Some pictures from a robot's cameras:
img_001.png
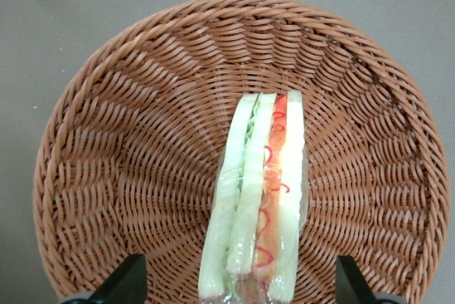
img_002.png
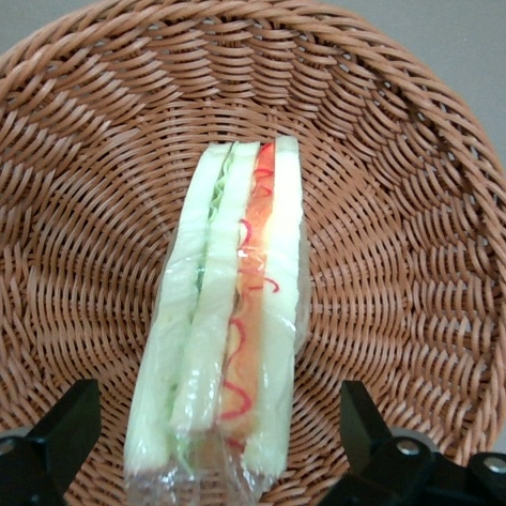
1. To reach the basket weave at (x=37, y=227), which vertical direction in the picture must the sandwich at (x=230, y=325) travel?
up
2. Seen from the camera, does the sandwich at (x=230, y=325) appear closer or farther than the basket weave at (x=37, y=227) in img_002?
closer
